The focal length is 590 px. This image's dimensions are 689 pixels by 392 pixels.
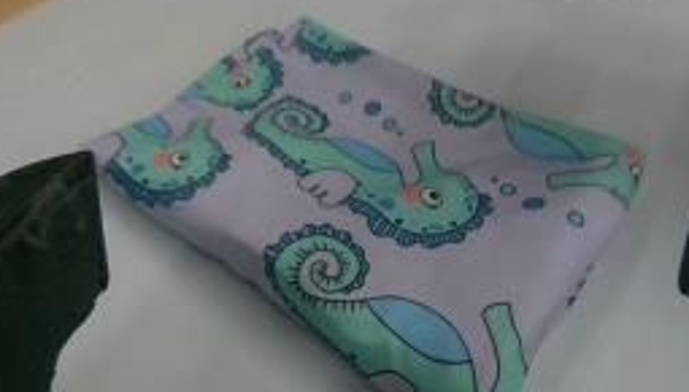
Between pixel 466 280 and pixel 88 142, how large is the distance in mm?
181

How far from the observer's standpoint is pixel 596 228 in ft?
0.731

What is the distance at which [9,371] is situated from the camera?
0.066 metres

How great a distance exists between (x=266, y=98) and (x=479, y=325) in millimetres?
158

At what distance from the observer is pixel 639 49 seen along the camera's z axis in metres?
0.369

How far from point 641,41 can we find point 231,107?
26.9 centimetres

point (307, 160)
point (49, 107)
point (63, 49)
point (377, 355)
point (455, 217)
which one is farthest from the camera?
point (63, 49)

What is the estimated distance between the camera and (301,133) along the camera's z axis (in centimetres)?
27.1

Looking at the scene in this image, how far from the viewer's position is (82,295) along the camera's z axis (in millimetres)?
78

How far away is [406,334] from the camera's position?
0.662 feet

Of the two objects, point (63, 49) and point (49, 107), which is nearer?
point (49, 107)

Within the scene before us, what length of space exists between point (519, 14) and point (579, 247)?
22.1 centimetres

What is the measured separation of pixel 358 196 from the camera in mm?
237

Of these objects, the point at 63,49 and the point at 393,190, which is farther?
the point at 63,49

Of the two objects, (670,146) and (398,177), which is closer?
(398,177)

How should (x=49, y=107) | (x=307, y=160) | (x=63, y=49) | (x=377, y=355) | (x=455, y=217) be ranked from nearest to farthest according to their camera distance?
(x=377, y=355), (x=455, y=217), (x=307, y=160), (x=49, y=107), (x=63, y=49)

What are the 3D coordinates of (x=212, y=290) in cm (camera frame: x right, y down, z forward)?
(-5.5, 3.9, 24.7)

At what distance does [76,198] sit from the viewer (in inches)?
3.00

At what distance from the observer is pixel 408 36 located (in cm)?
36.4

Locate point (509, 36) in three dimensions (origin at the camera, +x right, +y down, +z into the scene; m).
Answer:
(0.106, -0.102, 0.370)

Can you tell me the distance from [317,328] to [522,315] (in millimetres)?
72

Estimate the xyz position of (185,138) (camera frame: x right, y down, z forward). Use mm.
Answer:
(-73, -26, 268)

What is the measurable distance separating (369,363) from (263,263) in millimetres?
53
